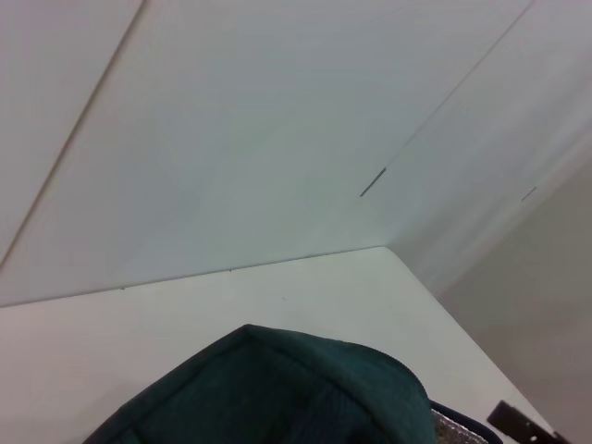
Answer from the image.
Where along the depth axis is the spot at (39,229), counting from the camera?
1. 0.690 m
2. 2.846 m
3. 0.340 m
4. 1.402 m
3
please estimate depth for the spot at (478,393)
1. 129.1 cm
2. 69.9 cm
2
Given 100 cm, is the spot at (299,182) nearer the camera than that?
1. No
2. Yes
2
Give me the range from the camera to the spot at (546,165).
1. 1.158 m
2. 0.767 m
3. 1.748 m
1
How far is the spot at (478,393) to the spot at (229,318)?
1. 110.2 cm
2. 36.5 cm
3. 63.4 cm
2
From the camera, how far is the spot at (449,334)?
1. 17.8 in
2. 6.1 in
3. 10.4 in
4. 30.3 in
4
